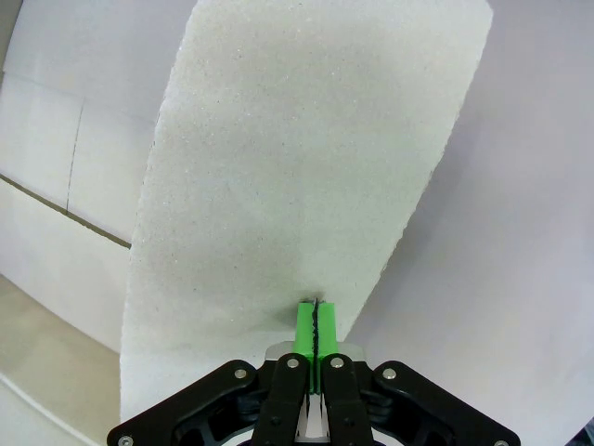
In camera coordinates, the spot at (x=436, y=309) has a depth of 22 cm.
From the look of it, the spot at (x=13, y=178) is 23 cm from the camera.
Relative to the camera, the spot at (x=524, y=27) sits at a depth of 15 cm.
A straight line from the spot at (x=524, y=27) to the spot at (x=355, y=45) would be 15 cm long.
The spot at (x=368, y=52) sits 10 cm from the camera.
Relative to the camera, the spot at (x=355, y=45) sits at a depth of 10 cm.
